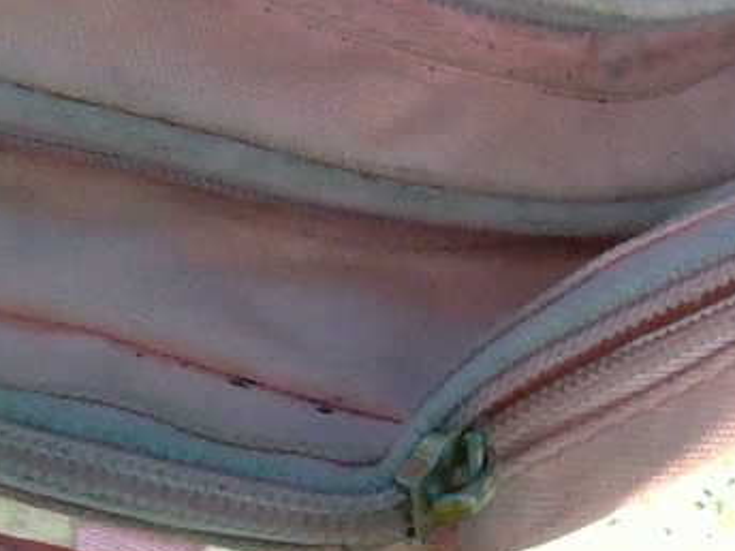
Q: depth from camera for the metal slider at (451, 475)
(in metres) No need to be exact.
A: 0.10 metres.
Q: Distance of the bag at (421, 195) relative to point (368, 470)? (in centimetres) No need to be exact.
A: 4 centimetres.
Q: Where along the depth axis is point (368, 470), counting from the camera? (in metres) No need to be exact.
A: 0.11 metres.
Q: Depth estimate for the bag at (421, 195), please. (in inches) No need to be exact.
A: 5 inches.
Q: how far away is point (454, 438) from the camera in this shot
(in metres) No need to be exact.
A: 0.10 metres.
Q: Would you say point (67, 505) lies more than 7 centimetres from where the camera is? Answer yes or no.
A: Yes.
